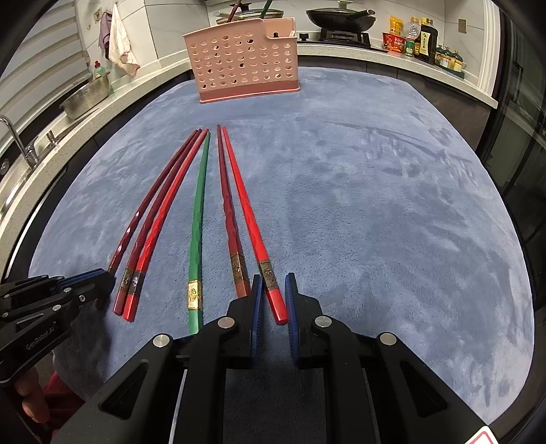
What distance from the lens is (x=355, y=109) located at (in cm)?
25.6

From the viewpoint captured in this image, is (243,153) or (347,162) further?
(243,153)

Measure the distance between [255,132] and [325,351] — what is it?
23.5cm

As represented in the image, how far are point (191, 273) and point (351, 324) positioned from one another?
105mm

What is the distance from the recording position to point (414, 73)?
1.563 ft

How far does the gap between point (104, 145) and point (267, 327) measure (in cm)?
48.2

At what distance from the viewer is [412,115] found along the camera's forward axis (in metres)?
0.252

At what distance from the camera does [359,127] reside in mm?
224

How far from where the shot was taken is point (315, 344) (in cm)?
6.9

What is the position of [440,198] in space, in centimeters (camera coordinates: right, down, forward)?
(15.5, -2.9, 15.1)

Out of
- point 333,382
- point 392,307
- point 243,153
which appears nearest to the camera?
point 333,382

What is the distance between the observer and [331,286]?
0.399 ft

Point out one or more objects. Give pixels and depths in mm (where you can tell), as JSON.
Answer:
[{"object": "wok", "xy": [341, 18]}, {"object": "tap", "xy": [20, 143]}, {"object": "holder", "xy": [238, 57], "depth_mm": 255}, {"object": "steel colander", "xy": [85, 95]}]

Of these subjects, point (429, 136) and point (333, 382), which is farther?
point (429, 136)

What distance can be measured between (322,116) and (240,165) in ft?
0.454

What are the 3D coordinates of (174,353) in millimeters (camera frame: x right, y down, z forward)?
(-37, 46, 62)

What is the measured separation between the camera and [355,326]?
10.5 centimetres

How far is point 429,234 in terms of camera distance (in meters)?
0.132
